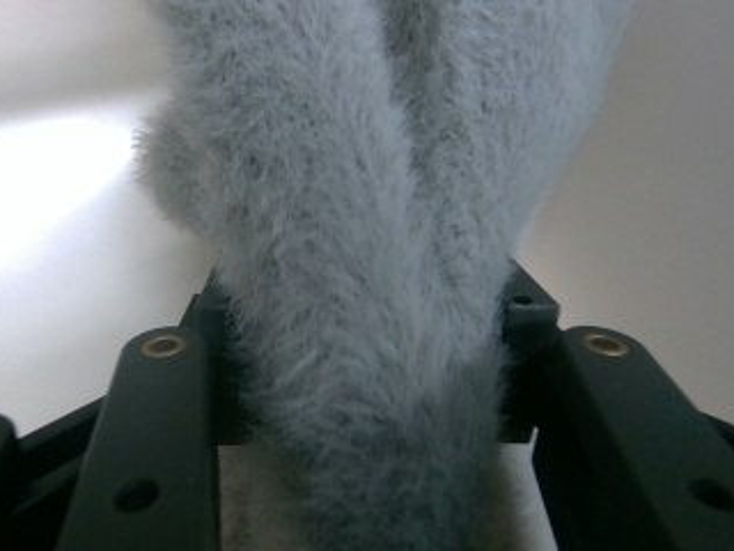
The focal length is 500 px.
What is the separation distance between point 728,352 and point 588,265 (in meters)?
0.09

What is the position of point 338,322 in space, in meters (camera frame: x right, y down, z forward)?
(-0.004, 0.007, 0.074)

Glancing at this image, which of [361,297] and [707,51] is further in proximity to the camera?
[707,51]

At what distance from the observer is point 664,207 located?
23.4 cm

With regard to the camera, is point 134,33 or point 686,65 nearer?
point 134,33

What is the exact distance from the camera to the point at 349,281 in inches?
2.89

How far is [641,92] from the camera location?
24.0 centimetres

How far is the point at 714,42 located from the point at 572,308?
17.4cm

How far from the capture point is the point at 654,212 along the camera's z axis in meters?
0.23

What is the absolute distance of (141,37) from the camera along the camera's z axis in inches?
6.32

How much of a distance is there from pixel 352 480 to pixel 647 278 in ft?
0.64

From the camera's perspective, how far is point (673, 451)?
5.8 cm

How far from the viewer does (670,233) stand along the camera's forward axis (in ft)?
0.77

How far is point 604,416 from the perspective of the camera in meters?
0.06

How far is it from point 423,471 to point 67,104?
0.499 feet

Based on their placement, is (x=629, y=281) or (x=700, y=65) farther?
(x=700, y=65)

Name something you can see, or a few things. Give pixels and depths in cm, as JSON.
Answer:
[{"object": "fuzzy cloth", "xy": [377, 276], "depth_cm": 7.4}]

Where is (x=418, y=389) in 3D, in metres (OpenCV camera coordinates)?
(0.007, 0.017, 0.075)
